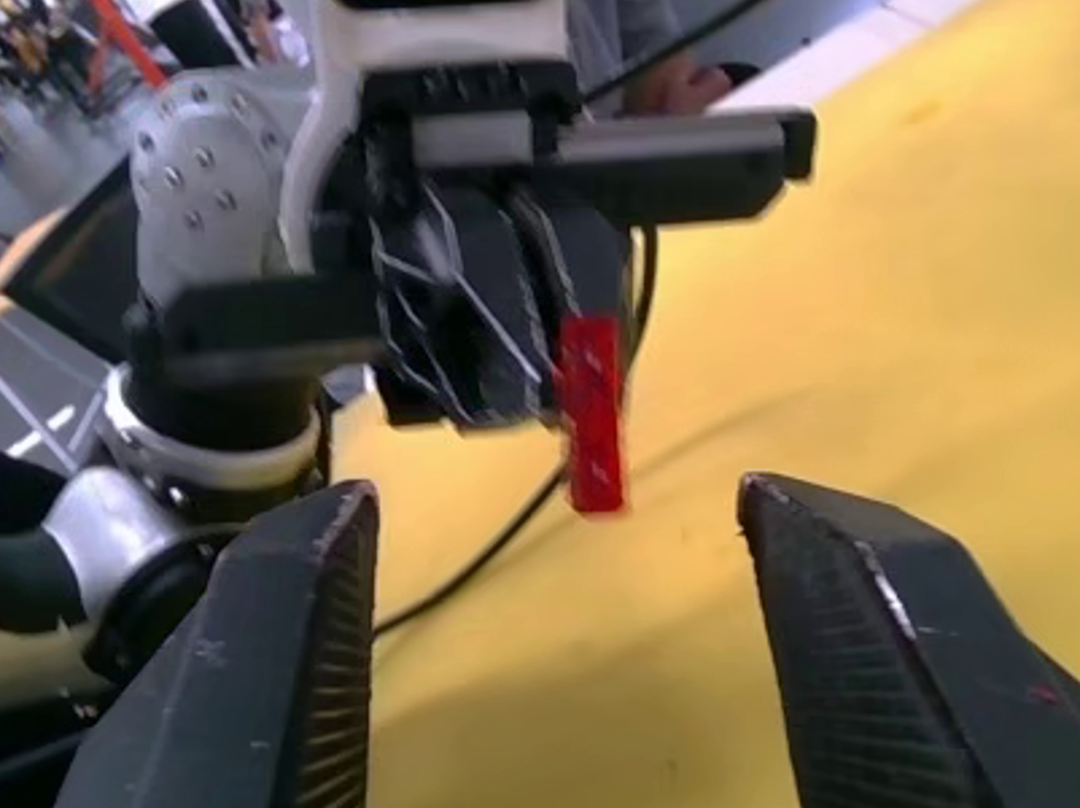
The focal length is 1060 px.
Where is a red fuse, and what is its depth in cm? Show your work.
Pixel: (588, 378)
Endpoints: (588, 316), (592, 512)
Size in pixels = √((592 − 588)² + (512 − 316)²) = 196 px
Real size ≈ 2.0 cm
Depth = focal length × real size ÷ size in pixels = 1060 × 2.0 ÷ 196 = 10.8 cm
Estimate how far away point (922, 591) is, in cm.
7.1
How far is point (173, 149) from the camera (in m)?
0.265
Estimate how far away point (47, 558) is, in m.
0.336
